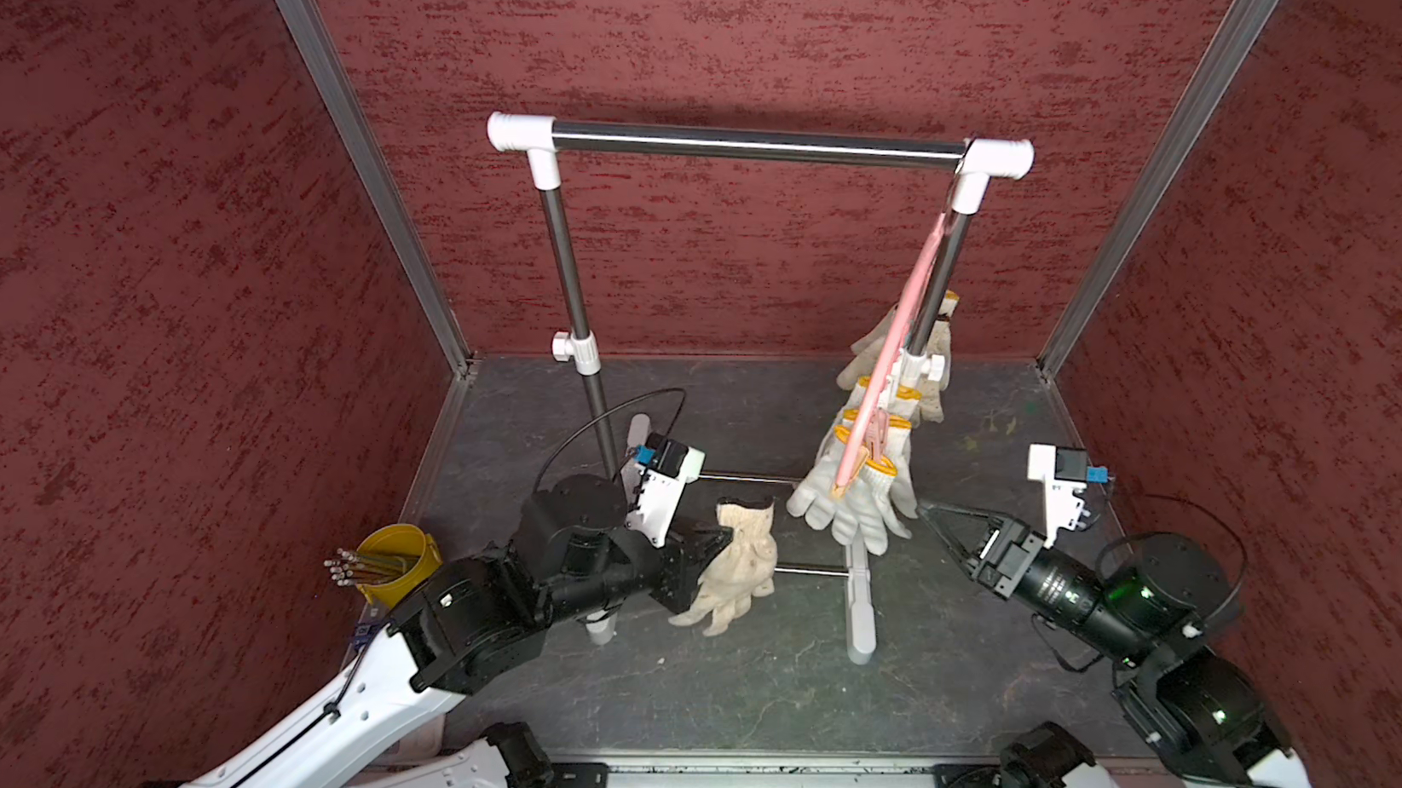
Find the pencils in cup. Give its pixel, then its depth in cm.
(347, 568), 75.4 cm
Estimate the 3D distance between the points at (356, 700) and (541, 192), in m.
0.418
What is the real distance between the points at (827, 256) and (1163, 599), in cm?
76.5
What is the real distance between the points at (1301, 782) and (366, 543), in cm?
100.3
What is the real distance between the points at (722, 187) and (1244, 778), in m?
0.896
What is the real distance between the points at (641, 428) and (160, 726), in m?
0.682
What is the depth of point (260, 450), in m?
0.737
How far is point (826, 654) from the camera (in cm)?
86.9
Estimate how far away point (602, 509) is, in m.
0.447
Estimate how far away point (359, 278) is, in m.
0.935
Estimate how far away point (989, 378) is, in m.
1.213
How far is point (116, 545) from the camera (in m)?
0.567
